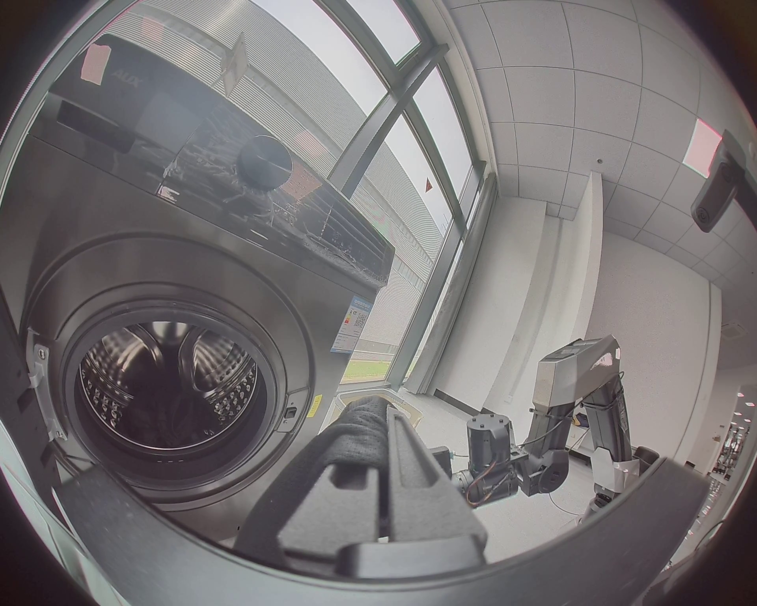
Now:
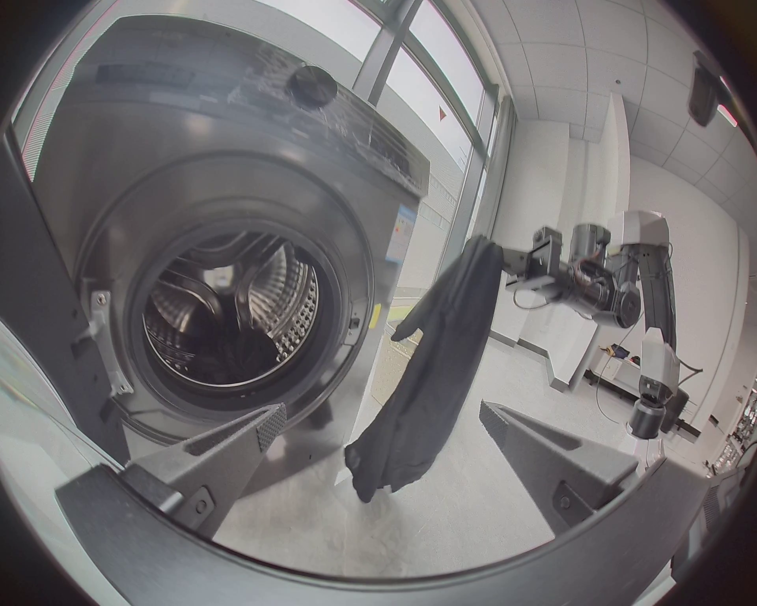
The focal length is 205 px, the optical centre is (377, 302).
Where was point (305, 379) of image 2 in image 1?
[233, 460]
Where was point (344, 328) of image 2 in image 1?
[277, 417]
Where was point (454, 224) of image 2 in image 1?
[428, 286]
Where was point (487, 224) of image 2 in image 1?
[459, 292]
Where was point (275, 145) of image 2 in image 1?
[210, 233]
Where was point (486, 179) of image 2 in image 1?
[462, 250]
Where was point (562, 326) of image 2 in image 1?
[527, 395]
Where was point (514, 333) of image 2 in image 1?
[477, 401]
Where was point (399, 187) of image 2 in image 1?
[352, 280]
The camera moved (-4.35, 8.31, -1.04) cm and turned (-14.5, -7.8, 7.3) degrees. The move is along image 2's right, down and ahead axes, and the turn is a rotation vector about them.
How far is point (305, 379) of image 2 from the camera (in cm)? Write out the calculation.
Match in image 1: (233, 460)
Lens distortion: too large to triangulate
Estimated depth ≈ 36.0 cm
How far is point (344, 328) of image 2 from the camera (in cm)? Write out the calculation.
Match in image 1: (277, 417)
Lens distortion: too large to triangulate
Estimated depth ≈ 38.9 cm
